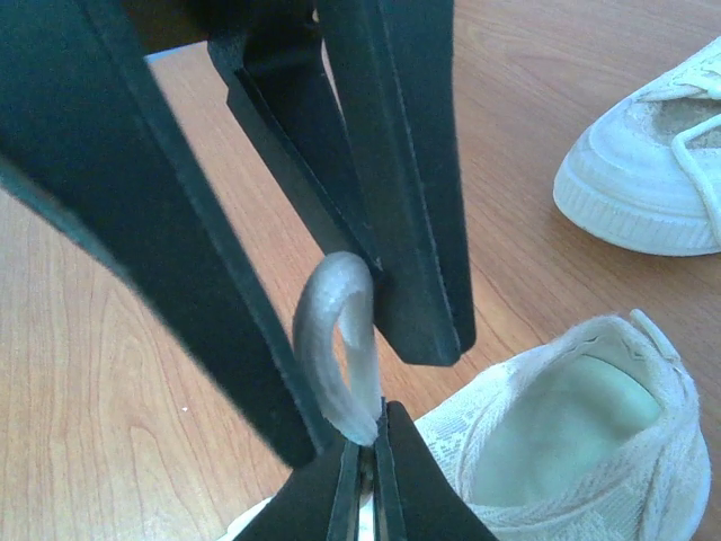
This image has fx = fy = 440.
Query: how far between the spot at pixel (160, 147) and the spot at pixel (527, 496)
(Unit: inches)
Result: 5.5 inches.
Query: quick q: the spot at pixel (233, 58) farther from cam than the spot at pixel (132, 267)?
Result: Yes.
Query: Depth ordering question: the spot at pixel (221, 121) in front of the spot at pixel (79, 482) relative to the camera?
Result: No.
Query: Work out how far the spot at pixel (649, 49) is from the camera's viewpoint. (Unit: inches)
Result: 13.6 inches.
Query: What depth does the camera see the spot at pixel (160, 147) at in inches?
Result: 1.4 inches.
Query: How far away from the viewer does the spot at pixel (527, 496) sit in inches?
Result: 5.2 inches.
